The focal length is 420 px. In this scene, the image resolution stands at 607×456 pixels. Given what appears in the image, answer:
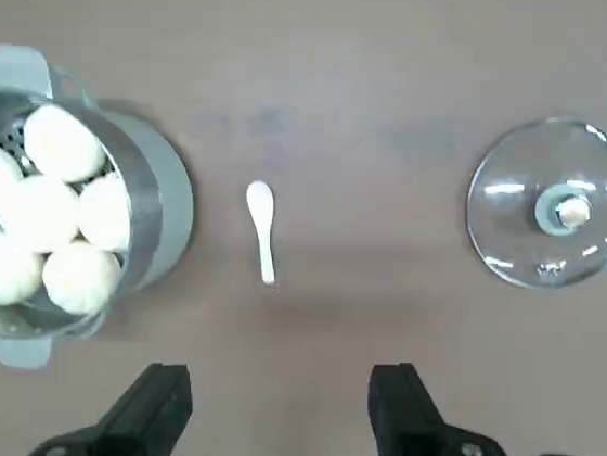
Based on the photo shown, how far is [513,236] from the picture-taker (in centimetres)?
58.0

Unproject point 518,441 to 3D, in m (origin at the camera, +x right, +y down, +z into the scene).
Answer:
(0.337, 0.334, 0.635)

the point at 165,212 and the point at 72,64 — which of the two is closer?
the point at 165,212

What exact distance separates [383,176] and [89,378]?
542 mm

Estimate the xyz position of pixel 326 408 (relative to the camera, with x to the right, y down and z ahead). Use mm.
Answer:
(36, 280, 638)

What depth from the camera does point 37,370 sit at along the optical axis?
2.119 ft

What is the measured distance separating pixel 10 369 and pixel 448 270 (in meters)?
0.686

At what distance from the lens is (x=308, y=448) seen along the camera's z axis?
649 millimetres

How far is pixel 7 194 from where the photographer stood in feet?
1.442

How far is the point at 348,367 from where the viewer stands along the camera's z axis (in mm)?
628

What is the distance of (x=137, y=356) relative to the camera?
0.637 meters

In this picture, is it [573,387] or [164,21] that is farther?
[573,387]

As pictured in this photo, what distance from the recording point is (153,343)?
0.633 m

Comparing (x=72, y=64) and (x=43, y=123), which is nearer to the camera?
(x=43, y=123)

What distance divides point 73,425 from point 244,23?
0.658m

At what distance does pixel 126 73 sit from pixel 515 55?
1.724 ft

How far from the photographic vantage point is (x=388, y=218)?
0.594 m

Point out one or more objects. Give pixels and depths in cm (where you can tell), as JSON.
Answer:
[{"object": "steamer", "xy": [156, 211], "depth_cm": 45.1}, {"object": "white spoon", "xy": [261, 228], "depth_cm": 59.6}, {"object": "clear glass lid", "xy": [553, 201]}]
